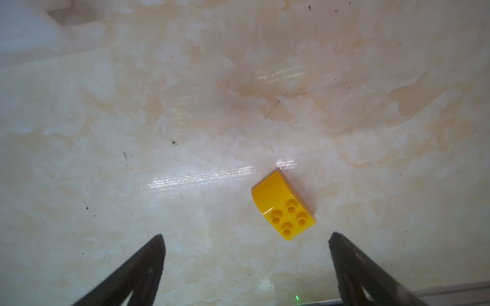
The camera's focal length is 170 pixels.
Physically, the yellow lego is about 5.6 cm in length.
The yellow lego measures 3.3 cm across.
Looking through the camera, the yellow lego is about 15.0 cm away.
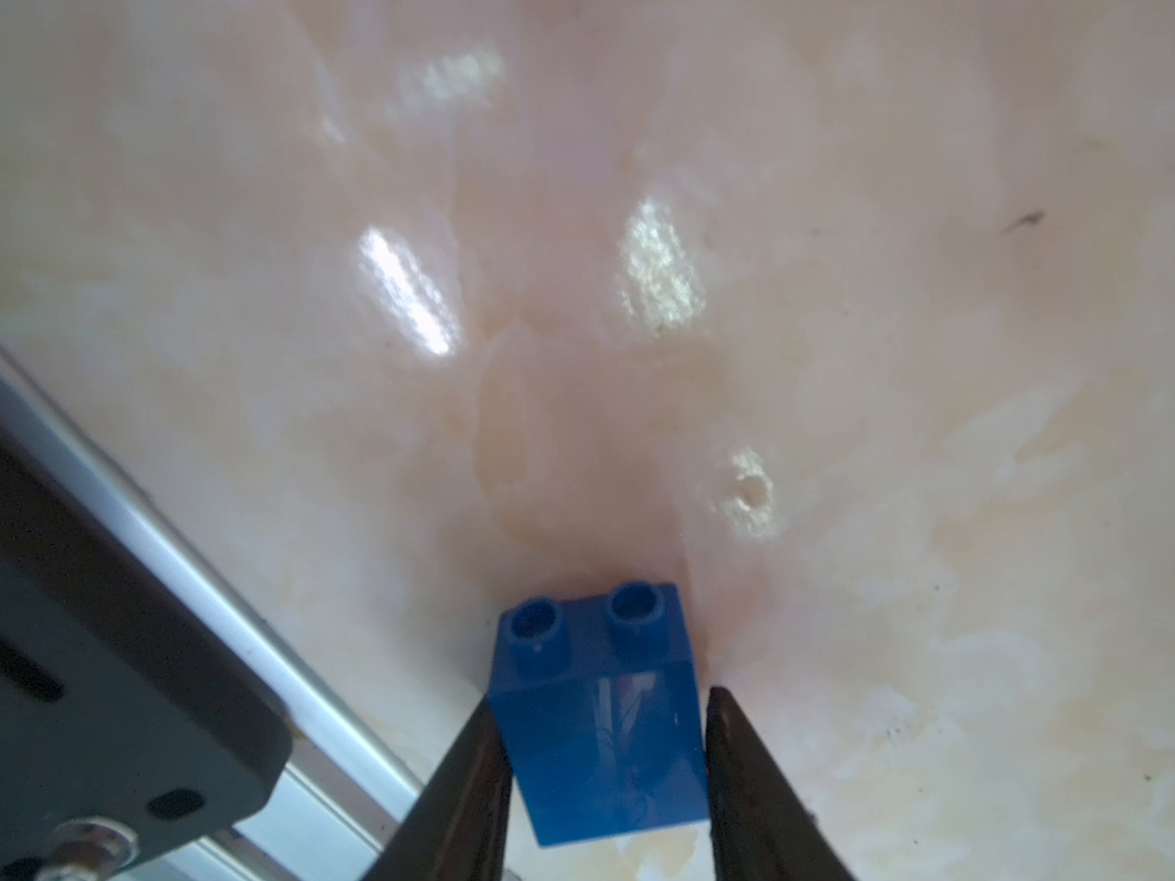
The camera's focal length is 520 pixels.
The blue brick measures 3.1 cm across.
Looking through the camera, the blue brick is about 7.8 cm away.
